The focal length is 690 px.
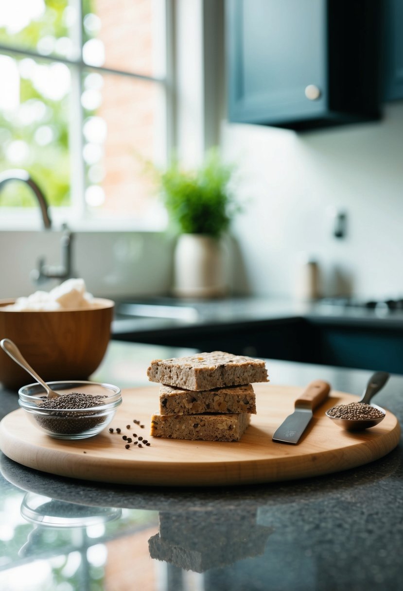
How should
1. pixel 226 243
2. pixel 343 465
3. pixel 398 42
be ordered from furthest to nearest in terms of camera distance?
pixel 226 243 → pixel 398 42 → pixel 343 465

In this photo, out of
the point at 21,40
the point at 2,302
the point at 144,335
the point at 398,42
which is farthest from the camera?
the point at 21,40

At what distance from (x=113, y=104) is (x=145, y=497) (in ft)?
10.4

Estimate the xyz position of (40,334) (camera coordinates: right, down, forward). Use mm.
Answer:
(-275, 66, 1185)

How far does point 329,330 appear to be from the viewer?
104 inches

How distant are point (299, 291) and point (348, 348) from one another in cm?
78

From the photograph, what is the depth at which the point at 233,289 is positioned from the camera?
3828mm

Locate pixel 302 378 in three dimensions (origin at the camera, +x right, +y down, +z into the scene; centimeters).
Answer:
(20, 16, 135)

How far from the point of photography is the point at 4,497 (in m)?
0.70

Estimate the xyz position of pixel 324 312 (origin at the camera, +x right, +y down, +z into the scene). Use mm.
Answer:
(484, 66, 2715)

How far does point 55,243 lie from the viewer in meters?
3.09

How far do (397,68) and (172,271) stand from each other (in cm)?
156

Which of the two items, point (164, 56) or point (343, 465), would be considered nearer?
point (343, 465)

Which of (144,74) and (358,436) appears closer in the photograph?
(358,436)

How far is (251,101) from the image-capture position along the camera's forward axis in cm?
308

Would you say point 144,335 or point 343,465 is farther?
point 144,335

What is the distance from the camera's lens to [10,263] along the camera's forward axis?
2943 mm

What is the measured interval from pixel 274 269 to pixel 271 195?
0.38 meters

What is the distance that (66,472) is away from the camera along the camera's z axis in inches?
29.8

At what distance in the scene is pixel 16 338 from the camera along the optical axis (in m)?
1.18

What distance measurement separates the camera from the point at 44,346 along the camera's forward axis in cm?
119

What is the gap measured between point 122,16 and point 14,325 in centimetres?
294

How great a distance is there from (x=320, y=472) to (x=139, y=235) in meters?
2.83
